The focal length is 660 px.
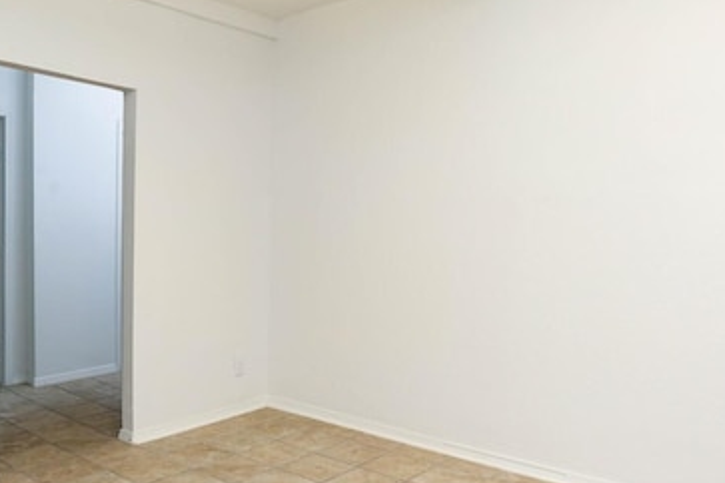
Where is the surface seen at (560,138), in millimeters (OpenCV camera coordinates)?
(923, -484, 3078)

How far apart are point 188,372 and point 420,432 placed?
1377mm

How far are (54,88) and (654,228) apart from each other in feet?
13.5

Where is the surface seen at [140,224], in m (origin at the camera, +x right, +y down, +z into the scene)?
(-1.22, -0.10, 3.58)

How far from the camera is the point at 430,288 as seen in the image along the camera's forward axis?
3555 mm

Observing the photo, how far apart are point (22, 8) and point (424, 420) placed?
2880mm

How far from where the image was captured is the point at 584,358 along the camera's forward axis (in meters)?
3.05

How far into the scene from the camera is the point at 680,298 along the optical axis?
110 inches

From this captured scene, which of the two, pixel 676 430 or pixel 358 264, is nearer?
pixel 676 430

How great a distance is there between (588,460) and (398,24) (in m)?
2.42

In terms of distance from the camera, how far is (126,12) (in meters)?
3.44

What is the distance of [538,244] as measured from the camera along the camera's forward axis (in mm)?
3163

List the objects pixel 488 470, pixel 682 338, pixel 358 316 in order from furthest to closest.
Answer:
pixel 358 316
pixel 488 470
pixel 682 338

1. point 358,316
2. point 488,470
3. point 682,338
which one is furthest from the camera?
point 358,316

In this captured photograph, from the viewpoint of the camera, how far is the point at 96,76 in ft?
10.9

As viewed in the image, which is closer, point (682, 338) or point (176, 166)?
point (682, 338)

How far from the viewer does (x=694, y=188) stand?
2.74 metres

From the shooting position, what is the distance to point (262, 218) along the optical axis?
4304mm

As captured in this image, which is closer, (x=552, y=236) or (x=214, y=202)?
(x=552, y=236)

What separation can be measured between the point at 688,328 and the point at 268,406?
2.61m

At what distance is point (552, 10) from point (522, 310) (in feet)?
4.70

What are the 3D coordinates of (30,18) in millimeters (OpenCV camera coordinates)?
(-1572, -1057, 3037)

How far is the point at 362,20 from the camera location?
3.80m
